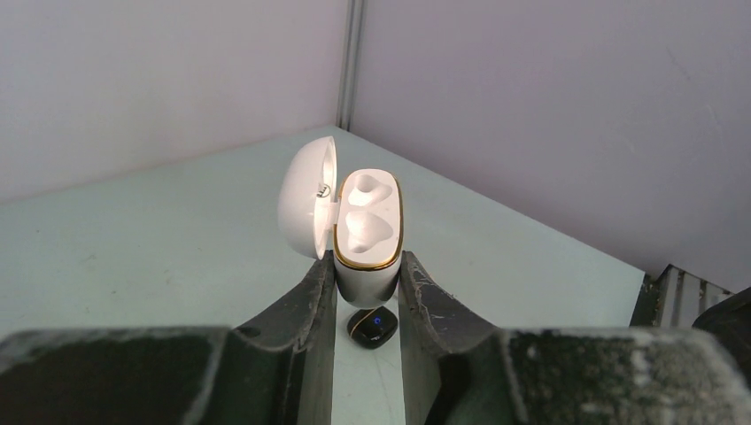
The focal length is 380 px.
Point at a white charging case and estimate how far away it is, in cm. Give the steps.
Location: (358, 212)
Opposite edges: (292, 161), (398, 267)
Apparent size = sqrt((398 - 292)^2 + (267 - 161)^2) = 150 px
Physical size ≈ 5.0 cm
Distance from the camera = focal length * physical size / apparent size = 380 * 5.0 / 150 = 12.7 cm
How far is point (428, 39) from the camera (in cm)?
75.3
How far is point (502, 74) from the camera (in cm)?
68.7
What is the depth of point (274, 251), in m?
0.50
